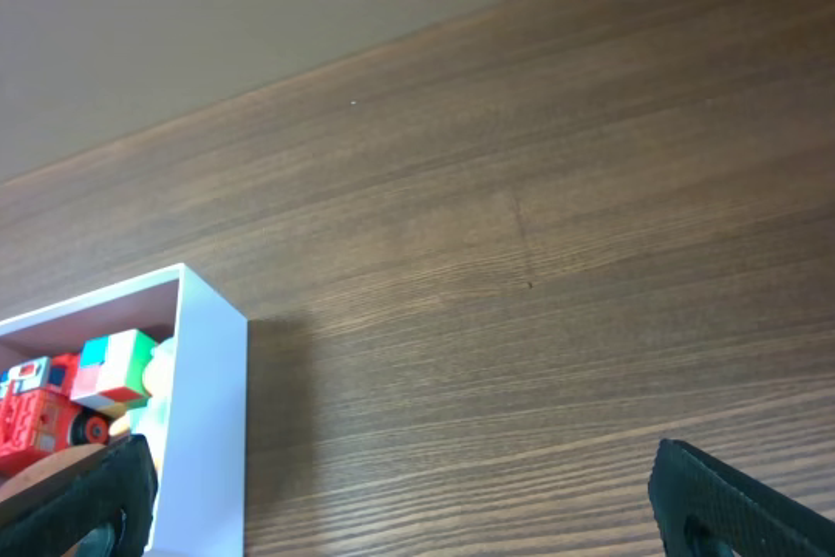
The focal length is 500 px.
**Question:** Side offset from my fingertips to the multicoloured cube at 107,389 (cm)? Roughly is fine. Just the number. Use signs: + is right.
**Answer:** -23

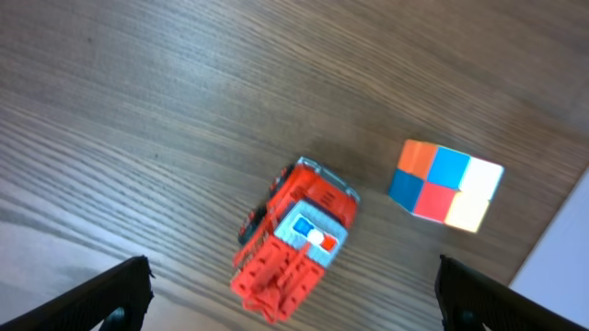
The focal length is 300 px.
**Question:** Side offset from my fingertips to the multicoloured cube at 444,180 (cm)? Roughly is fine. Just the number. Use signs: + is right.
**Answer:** +10

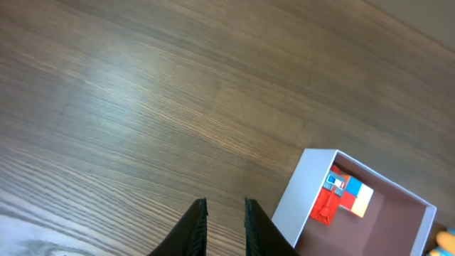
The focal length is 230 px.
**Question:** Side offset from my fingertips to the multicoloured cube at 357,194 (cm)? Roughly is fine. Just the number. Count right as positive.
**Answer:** +21

